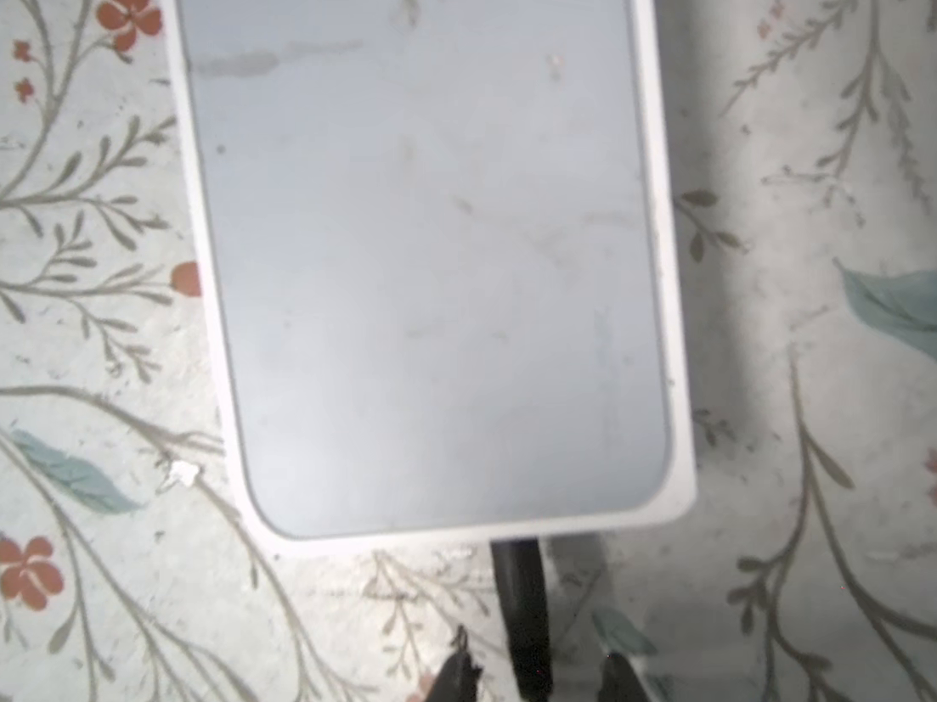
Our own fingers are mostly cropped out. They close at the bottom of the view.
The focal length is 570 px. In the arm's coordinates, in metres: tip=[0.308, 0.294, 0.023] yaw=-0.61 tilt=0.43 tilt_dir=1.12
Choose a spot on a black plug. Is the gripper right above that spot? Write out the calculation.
Black plug: at (516, 585)
Spot straight below the gripper: (532, 670)
Error right in the picture ≈ -0.002 m
Error up in the picture ≈ 0.015 m
Picture right, in the arm's axes = (cos(yaw), sin(yaw)) = (cos(-0.61), sin(-0.61)) = (0.820, -0.573)
Picture up, in the arm's axes = (-sin(yaw), cos(yaw)) = (0.573, 0.820)
Move = error right · picture right + error up · picture up = -0.002 · (0.820, -0.573) + 0.015 · (0.573, 0.820) = (0.007, 0.013) m
Target = tip + move = (0.308, 0.294) + (0.007, 0.013) = (0.315, 0.307) m
Distance to move = √(0.007² + 0.013²) = 0.015 m
Lined up (within 0.02 m)? 0.015 < 0.02, so yes
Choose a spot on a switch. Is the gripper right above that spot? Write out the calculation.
Switch: at (422, 214)
Spot straight below the gripper: (532, 670)
Error right in the picture ≈ -0.015 m
Error up in the picture ≈ 0.071 m
Picture right, in the arm's axes = (cos(yaw), sin(yaw)) = (cos(-0.61), sin(-0.61)) = (0.820, -0.573)
Picture up, in the arm's axes = (-sin(yaw), cos(yaw)) = (0.573, 0.820)
Move = error right · picture right + error up · picture up = -0.015 · (0.820, -0.573) + 0.071 · (0.573, 0.820) = (0.028, 0.067) m
Target = tip + move = (0.308, 0.294) + (0.028, 0.067) = (0.336, 0.361) m
Distance to move = √(0.028² + 0.067²) = 0.073 m
Lined up (within 0.02 m)? 0.073 ≥ 0.02, so no
